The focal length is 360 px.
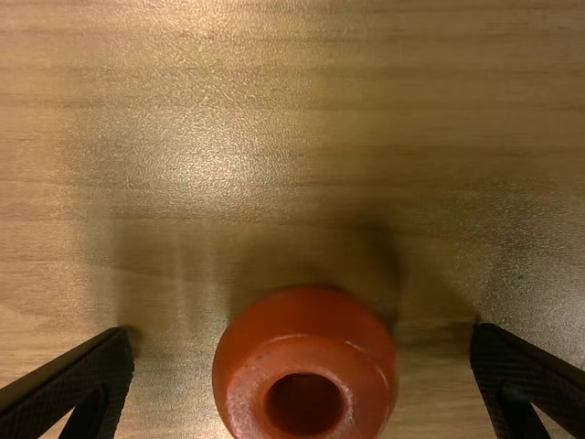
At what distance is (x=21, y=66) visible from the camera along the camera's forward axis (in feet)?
0.242

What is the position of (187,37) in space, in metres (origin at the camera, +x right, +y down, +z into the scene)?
(-0.022, -0.037, 0.072)

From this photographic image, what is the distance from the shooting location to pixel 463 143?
78mm

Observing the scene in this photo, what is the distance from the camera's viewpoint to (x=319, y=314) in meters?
0.075

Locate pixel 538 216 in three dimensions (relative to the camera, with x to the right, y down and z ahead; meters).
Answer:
(0.057, 0.000, 0.083)

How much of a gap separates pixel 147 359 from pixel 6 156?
60mm

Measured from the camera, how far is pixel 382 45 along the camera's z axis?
0.072 m

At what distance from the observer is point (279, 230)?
0.085 metres

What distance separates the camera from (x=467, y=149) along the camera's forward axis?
7.9 cm

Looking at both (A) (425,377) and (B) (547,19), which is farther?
(A) (425,377)

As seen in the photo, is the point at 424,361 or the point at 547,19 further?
the point at 424,361

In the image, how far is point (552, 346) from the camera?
0.094m

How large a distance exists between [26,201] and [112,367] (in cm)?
4.4

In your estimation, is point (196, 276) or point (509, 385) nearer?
point (509, 385)

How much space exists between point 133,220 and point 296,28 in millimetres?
56

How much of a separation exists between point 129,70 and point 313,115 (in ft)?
0.130

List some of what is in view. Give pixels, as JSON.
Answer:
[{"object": "orange ring", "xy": [242, 370]}]

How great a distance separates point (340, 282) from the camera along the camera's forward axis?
0.089 m
